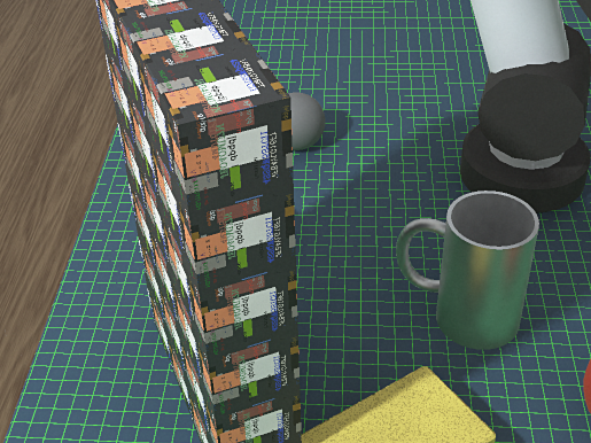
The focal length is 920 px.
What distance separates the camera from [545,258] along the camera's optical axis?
2.587ft

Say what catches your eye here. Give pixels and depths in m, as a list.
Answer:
- box [209, 209]: 0.445 m
- mug [476, 270]: 0.662 m

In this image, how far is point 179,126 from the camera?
16.09 inches

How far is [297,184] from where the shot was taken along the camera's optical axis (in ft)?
2.866

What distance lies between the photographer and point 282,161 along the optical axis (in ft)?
1.457

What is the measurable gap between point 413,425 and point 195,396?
14.7cm

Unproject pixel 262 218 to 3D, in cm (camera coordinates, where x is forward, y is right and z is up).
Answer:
(46.2, -1.7, 0.1)

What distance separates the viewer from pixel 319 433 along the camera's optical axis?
616 millimetres

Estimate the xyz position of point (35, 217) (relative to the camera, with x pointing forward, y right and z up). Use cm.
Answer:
(195.6, -56.2, 0.9)

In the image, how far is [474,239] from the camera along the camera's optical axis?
0.722 m

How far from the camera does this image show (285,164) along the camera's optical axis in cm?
44.6

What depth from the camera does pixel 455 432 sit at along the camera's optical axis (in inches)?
24.22
